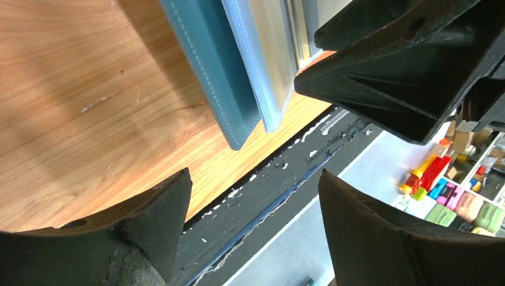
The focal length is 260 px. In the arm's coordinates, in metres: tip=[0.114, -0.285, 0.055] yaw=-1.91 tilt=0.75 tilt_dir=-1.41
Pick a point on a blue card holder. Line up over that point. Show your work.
Blue card holder: at (197, 16)
Going straight down, the gripper lands at: (210, 140)
Offset right in the picture ≈ -0.018 m
Offset up in the picture ≈ 0.083 m
Picture right, in the arm's axes = (cos(yaw), sin(yaw)) = (cos(-1.91), sin(-1.91)) = (-0.333, -0.943)
Picture up, in the arm's axes = (-sin(yaw), cos(yaw)) = (0.943, -0.333)
Move = offset right × picture right + offset up × picture up = -0.018 × (-0.333, -0.943) + 0.083 × (0.943, -0.333) = (0.084, -0.011) m
Target = tip + move = (0.114, -0.285) + (0.084, -0.011) = (0.198, -0.296) m
Length of the move = √(0.084² + (-0.011)²) = 0.085 m
Already lined up (within 0.02 m)? 0.085 ≥ 0.02, so no
